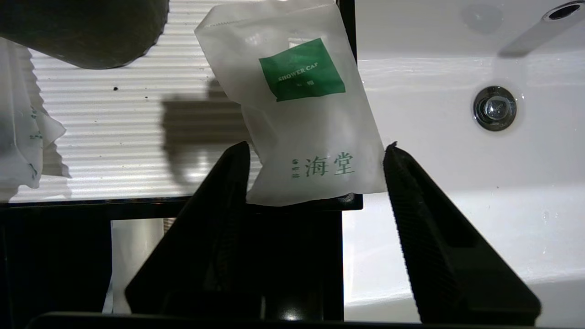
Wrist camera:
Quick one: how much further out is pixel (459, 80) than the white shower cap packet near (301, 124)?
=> 9.3 in
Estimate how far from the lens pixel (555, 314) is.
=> 13.4 in
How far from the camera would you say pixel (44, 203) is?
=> 5.1 in
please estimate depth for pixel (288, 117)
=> 5.0 in
